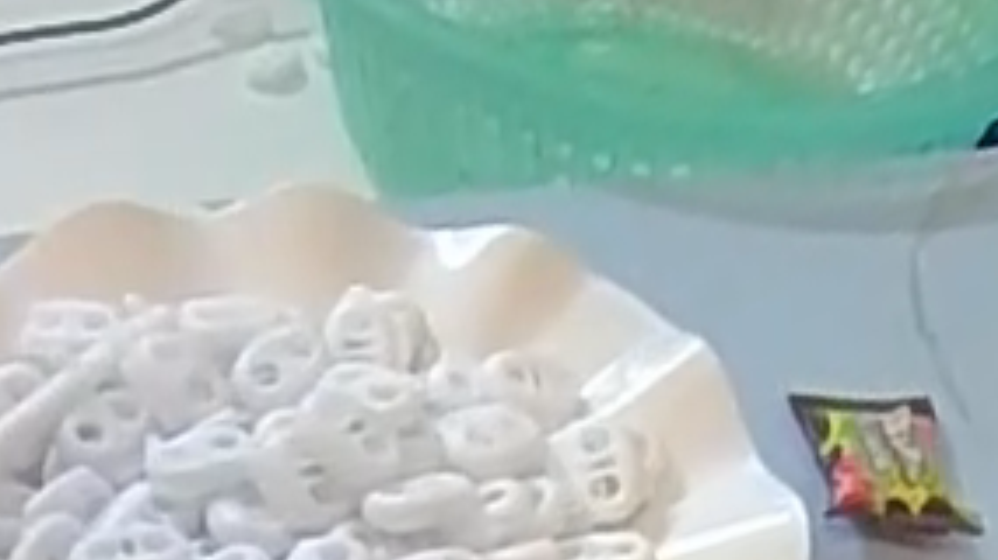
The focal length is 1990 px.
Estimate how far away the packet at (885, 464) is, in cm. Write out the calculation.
Edges: (788, 397), (982, 531)
Actual span ≈ 5.0 cm
Span in pixels = √((982 − 788)² + (531 − 397)²) = 236 px
Depth = focal length × actual span ÷ span in pixels = 1990 × 5.0 ÷ 236 = 42.2 cm
